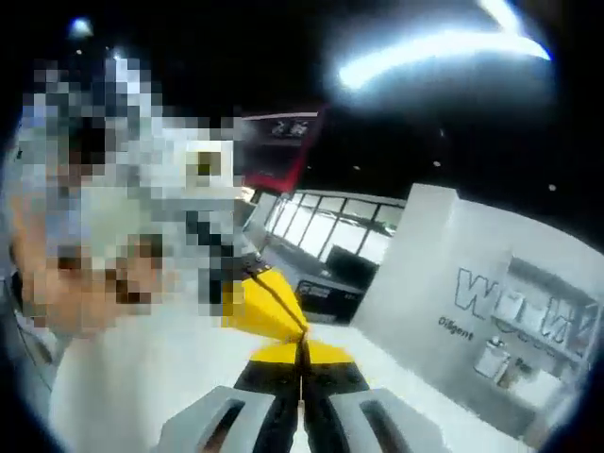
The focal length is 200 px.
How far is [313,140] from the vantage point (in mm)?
520

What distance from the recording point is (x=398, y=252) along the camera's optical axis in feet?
8.376

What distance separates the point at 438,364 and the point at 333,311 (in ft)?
5.644

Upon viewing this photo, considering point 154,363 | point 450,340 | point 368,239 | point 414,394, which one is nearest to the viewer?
point 154,363

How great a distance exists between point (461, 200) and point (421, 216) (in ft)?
2.284

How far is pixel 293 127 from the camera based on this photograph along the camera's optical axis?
556 mm

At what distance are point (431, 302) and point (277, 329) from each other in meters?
2.695

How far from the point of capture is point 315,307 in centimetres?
250.6

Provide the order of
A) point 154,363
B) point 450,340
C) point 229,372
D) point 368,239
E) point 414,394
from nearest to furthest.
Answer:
1. point 154,363
2. point 229,372
3. point 414,394
4. point 450,340
5. point 368,239

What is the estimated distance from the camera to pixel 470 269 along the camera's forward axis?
1.805 metres

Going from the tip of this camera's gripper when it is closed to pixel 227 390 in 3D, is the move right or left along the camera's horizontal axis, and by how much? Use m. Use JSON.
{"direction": "left", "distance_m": 0.037}

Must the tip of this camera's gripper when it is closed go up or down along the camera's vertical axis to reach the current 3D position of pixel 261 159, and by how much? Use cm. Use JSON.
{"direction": "up", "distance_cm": 33.7}

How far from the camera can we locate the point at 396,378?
60.2 centimetres

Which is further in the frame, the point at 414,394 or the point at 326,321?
the point at 326,321

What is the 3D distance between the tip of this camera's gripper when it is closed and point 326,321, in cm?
284.8

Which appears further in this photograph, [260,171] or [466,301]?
[466,301]

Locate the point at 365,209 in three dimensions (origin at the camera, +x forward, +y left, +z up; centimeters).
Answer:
(392.6, -134.1, 73.2)

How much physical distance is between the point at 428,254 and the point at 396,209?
1436mm

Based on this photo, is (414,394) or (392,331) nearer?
(414,394)

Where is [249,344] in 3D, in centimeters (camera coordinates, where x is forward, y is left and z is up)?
(51.3, 14.9, -29.0)

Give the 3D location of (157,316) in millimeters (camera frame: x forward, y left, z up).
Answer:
(394, 375, -186)

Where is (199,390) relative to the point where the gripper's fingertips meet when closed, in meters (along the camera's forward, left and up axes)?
(0.142, 0.207, -0.225)

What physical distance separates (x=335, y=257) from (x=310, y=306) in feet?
5.733

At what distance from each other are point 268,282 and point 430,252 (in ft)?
8.963

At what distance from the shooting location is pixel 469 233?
1.901 meters

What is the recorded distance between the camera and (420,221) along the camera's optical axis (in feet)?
7.873

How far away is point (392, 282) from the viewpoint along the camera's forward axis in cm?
251.4
